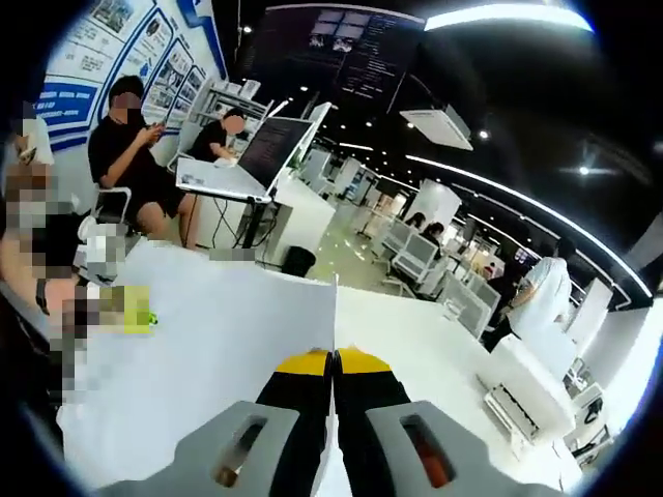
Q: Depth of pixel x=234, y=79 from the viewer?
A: 3.38 metres.
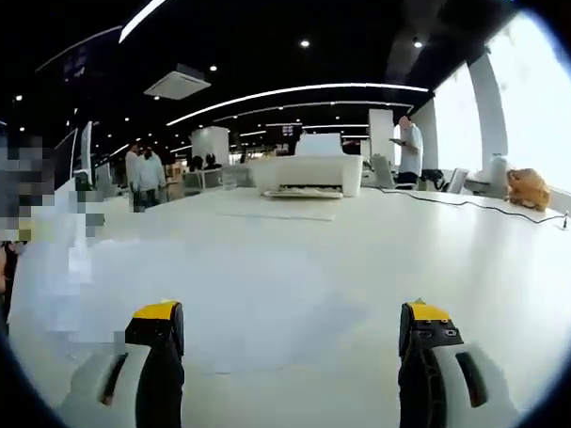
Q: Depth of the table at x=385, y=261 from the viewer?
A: 0.22 metres.
